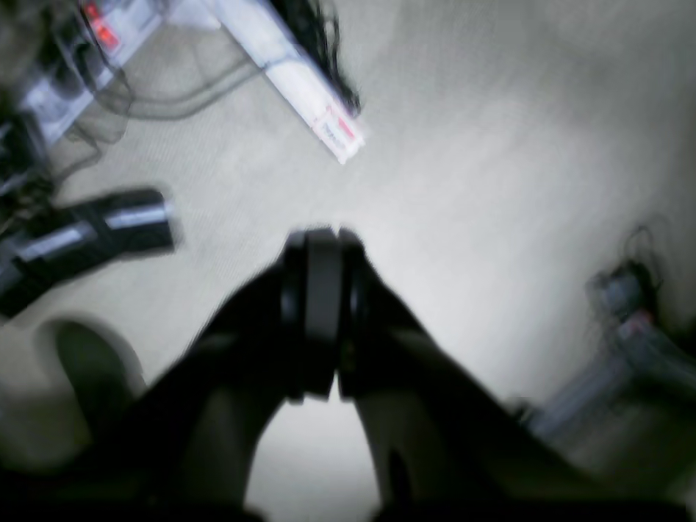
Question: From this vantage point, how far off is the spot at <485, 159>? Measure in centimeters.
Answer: It's 91.4 centimeters away.

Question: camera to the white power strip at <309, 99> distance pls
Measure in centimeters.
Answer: The camera is 70.5 centimeters from the white power strip at <309, 99>.

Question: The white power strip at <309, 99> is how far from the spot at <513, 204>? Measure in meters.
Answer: Somewhere around 0.577 meters.

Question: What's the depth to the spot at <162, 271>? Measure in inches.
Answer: Roughly 30.1 inches.

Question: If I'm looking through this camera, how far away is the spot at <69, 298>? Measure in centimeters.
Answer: Depth: 72.0 centimeters.

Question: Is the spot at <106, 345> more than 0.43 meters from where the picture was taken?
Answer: Yes.

